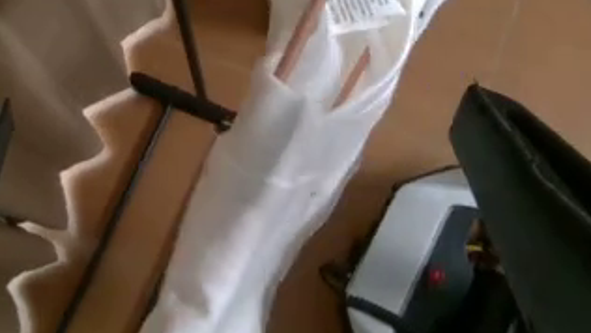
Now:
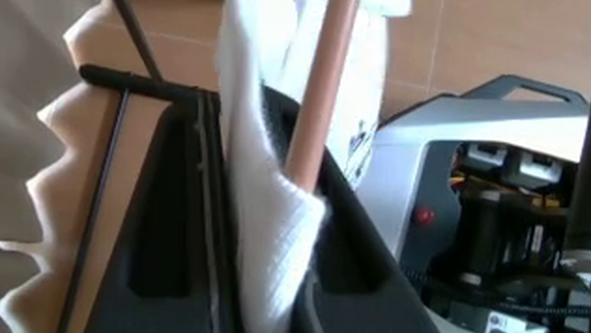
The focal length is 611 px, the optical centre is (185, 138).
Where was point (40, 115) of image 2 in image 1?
[85, 111]
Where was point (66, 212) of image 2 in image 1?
[93, 208]
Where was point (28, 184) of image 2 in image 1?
[62, 174]
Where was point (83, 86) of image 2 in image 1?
[130, 92]
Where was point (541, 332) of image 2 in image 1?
out of view
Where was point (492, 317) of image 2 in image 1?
out of view
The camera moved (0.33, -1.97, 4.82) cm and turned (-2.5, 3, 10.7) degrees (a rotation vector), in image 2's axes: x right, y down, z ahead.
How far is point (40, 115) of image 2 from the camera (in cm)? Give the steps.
Same point in image 1: (85, 111)
Lens distortion: small
With the camera's turn undone = (85, 111) rotated by (2.5, -3, -10.7) degrees = (46, 106)
Parallax in y = 106 - 115 = -9 px, too small to triangulate
Estimated depth ≈ 136.6 cm
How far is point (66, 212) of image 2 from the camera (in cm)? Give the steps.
Same point in image 1: (93, 208)
Lens distortion: small
With the camera's turn undone = (93, 208) rotated by (2.5, -3, -10.7) degrees = (73, 201)
Parallax in y = 201 - 212 = -11 px
Pixels from centre = 201 - 138 = 63 px
Depth = (focal length · move down - pixels from centre · move ahead) / parallax = (611 · (-1.97) - 63 · 4.82) / (-11) = (-1203.67 - 303.66) / (-11) = -1507.33 / (-11) = 137.0 cm
